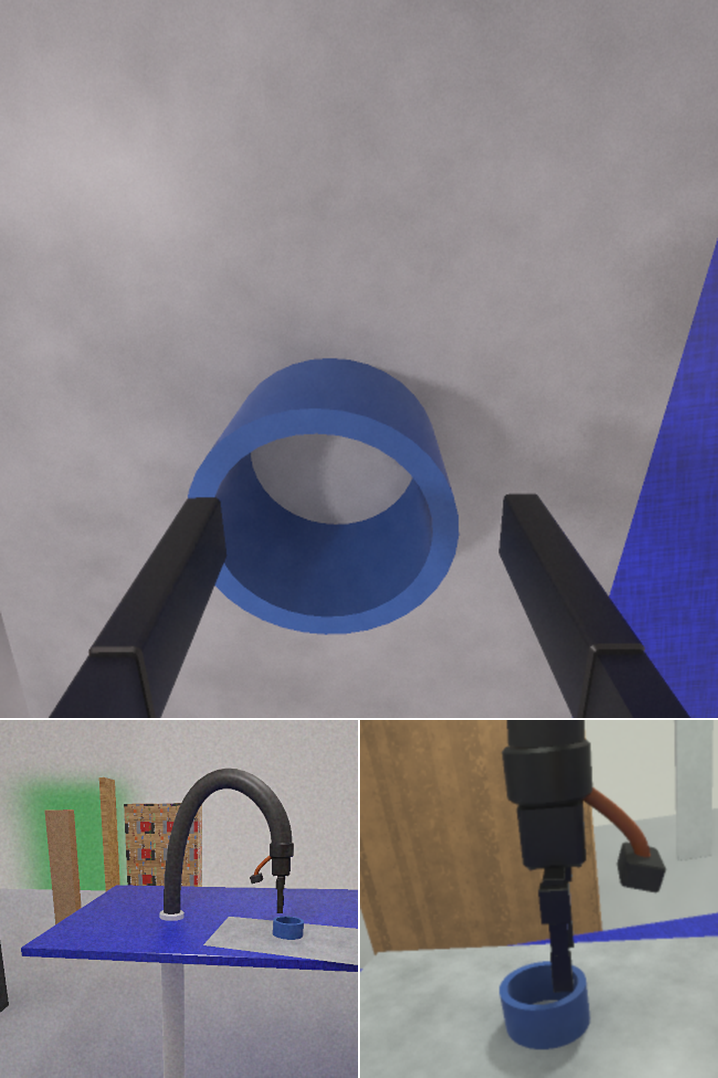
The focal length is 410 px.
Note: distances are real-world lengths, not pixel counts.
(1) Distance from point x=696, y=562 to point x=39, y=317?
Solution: 32.0 cm
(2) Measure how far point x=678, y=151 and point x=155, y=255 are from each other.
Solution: 19.7 cm
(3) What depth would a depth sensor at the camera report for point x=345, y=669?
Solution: 23.0 cm
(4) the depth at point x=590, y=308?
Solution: 16.1 cm
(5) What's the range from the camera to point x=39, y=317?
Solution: 16.8 cm
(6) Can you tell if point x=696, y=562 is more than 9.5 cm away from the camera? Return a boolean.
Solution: True
